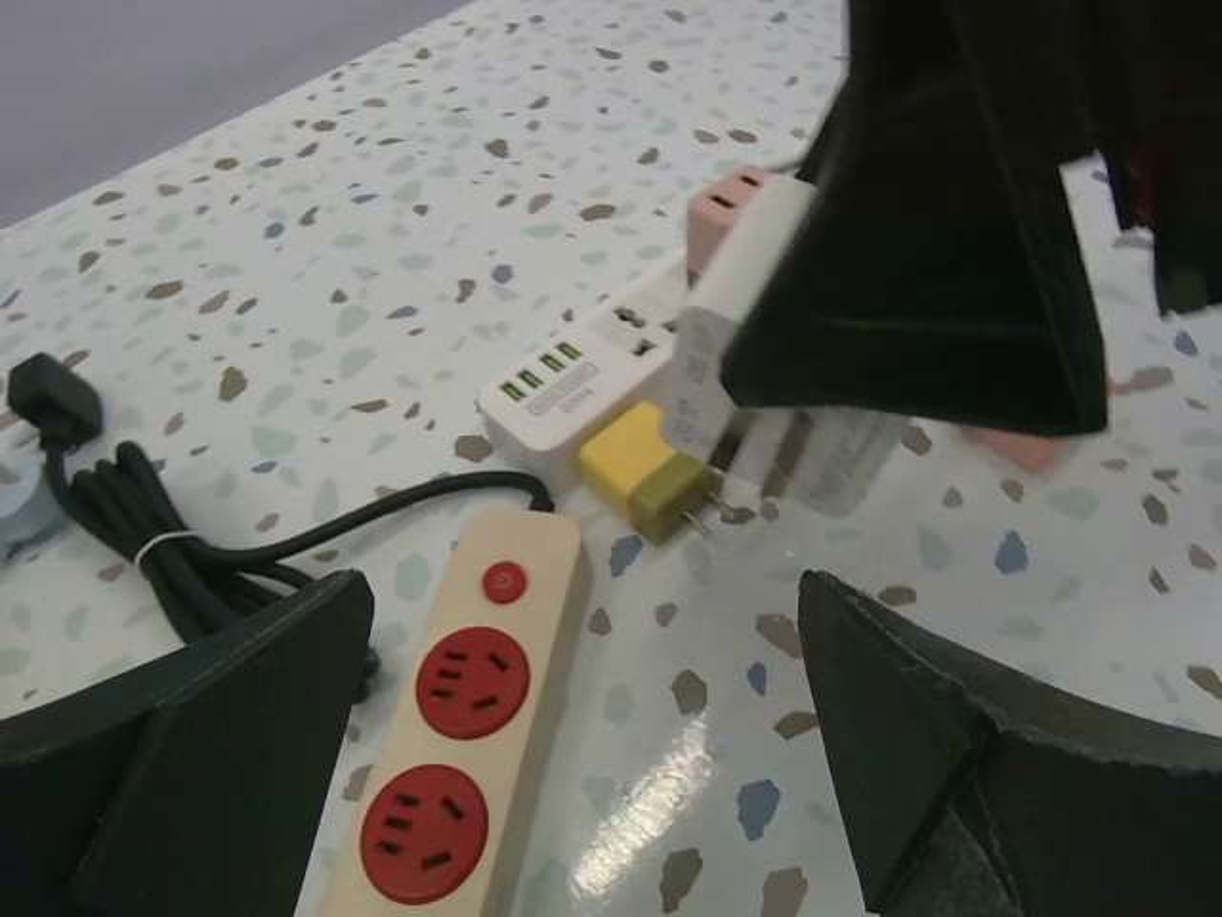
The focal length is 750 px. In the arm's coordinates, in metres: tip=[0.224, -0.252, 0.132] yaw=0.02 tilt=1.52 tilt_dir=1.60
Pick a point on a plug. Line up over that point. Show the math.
Plug: at (655, 486)
Spot straight below the gripper: (643, 770)
Error right in the picture ≈ 0.010 m
Error up in the picture ≈ 0.095 m
Picture right, in the arm's axes = (cos(yaw), sin(yaw)) = (cos(0.02), sin(0.02)) = (1.000, 0.020)
Picture up, in the arm's axes = (-sin(yaw), cos(yaw)) = (-0.020, 1.000)
Move = error right × picture right + error up × picture up = 0.010 × (1.000, 0.020) + 0.095 × (-0.020, 1.000) = (0.008, 0.095) m
New position = tip + move = (0.224, -0.252) + (0.008, 0.095) = (0.232, -0.157) m
Distance to move = √(0.008² + 0.095²) = 0.095 m
Lined up already (within 0.02 m)? 0.095 ≥ 0.02, so no
